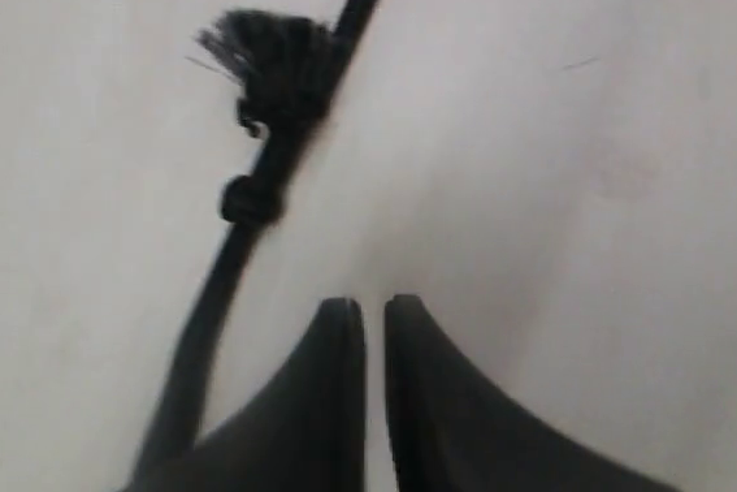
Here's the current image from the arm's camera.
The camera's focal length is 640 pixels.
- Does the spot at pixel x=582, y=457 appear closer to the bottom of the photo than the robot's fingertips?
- Yes.
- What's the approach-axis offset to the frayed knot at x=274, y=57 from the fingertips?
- 11 cm.
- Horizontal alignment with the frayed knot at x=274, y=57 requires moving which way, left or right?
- Left.
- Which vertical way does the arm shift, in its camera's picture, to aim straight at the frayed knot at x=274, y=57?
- Up.
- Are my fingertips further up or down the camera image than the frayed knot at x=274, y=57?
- Down.
